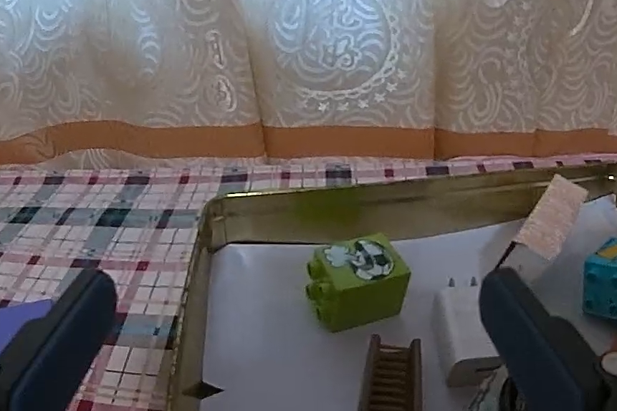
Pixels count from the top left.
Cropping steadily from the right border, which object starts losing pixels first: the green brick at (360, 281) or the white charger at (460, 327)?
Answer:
The white charger.
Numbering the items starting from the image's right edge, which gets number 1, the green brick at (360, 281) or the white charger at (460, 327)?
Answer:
The white charger.
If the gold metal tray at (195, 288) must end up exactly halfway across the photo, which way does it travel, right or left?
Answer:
Right.
